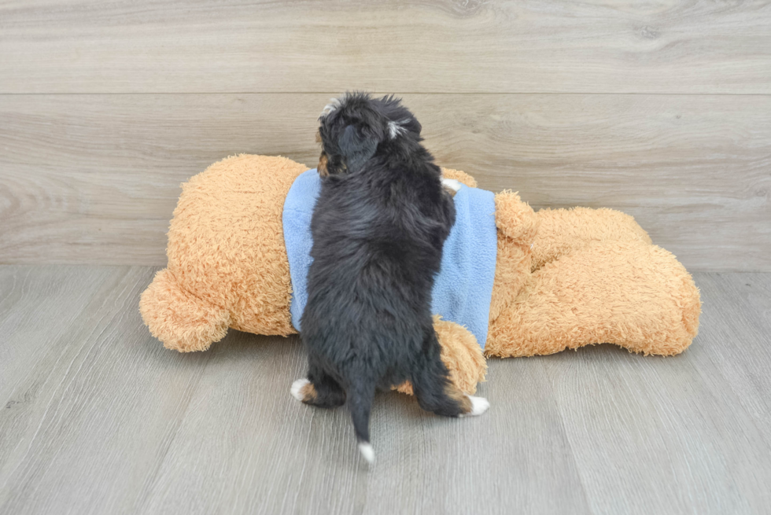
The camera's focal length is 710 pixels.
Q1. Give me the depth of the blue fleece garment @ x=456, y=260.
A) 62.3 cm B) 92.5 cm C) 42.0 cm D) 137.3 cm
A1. A) 62.3 cm

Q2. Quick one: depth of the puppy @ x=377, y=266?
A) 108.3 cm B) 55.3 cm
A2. B) 55.3 cm

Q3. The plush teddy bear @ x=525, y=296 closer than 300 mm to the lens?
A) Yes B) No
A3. B) No

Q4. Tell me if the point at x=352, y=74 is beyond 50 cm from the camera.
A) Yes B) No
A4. A) Yes

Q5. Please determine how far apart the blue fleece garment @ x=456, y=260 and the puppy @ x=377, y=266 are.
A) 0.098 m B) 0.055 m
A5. A) 0.098 m

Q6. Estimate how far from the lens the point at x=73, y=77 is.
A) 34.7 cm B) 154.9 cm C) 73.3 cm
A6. C) 73.3 cm

